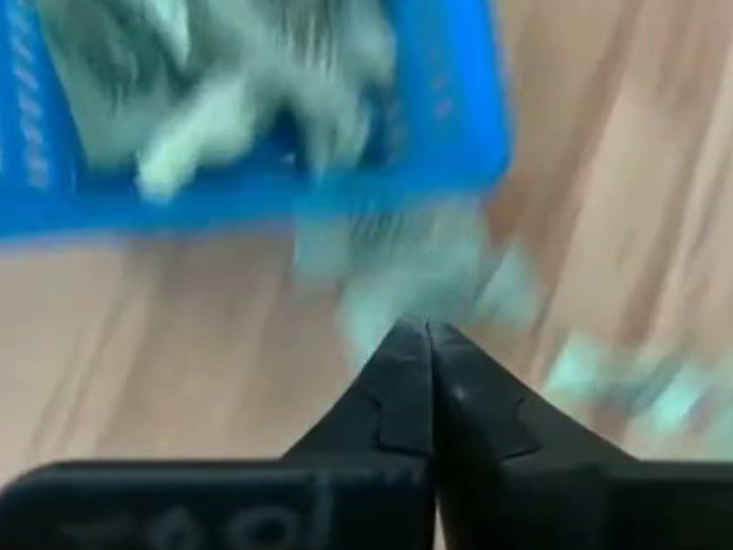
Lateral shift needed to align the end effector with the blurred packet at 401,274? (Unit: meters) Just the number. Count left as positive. 0.003
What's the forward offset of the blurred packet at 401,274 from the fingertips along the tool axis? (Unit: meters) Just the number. 0.069
